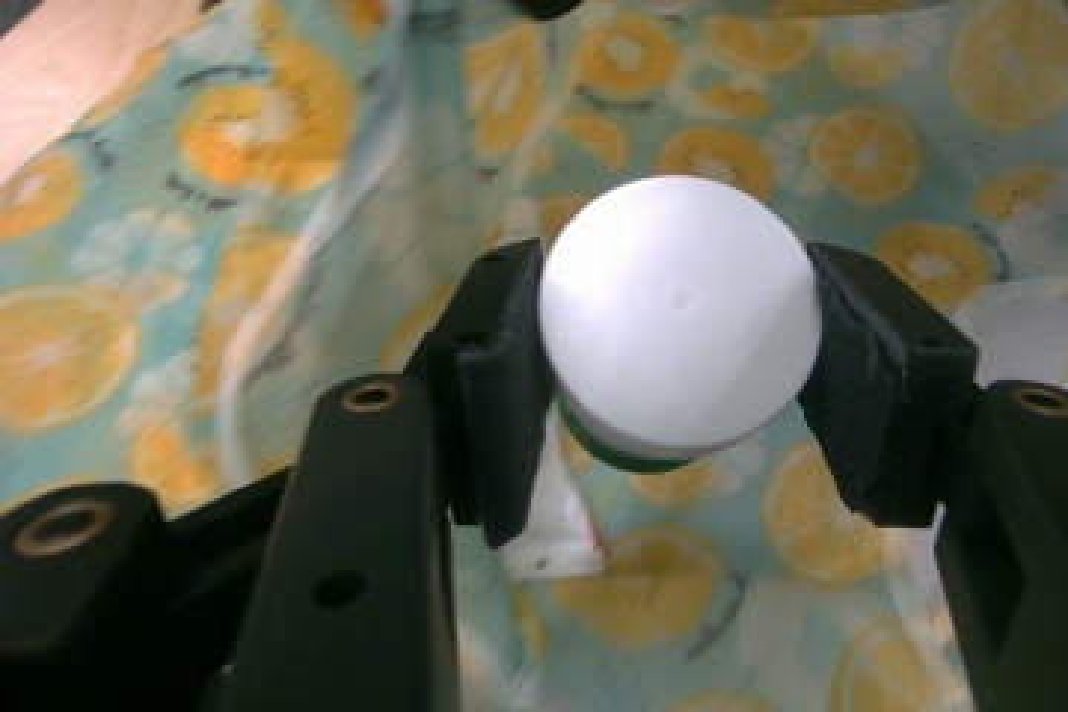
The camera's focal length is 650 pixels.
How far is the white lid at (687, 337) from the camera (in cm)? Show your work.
Real size: about 3.7 cm
Edges: (639, 183), (722, 447)
Apparent size = sqrt((722 - 639)^2 + (447 - 183)^2) = 277 px
Distance = focal length * real size / apparent size = 650 * 3.7 / 277 = 8.7 cm
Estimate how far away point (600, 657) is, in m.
0.171
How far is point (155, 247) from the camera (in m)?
0.238
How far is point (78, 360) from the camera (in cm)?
22.0
